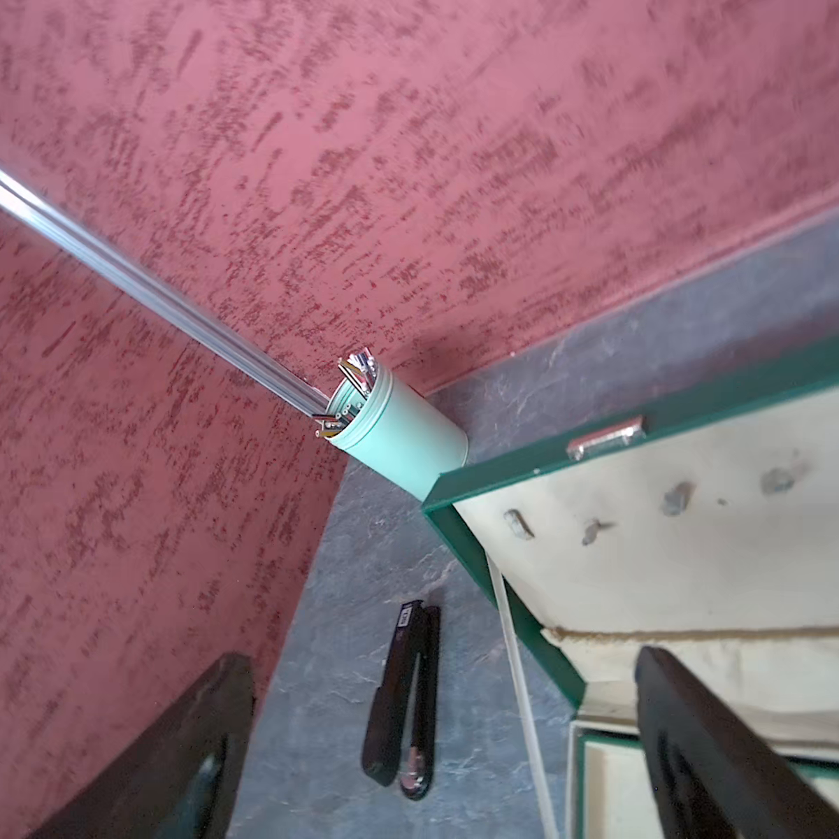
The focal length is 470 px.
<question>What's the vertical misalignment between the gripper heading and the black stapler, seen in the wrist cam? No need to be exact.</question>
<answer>down: 318 mm</answer>
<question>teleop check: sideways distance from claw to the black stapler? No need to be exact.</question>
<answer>left: 33 mm</answer>
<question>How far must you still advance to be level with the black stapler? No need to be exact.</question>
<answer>208 mm</answer>
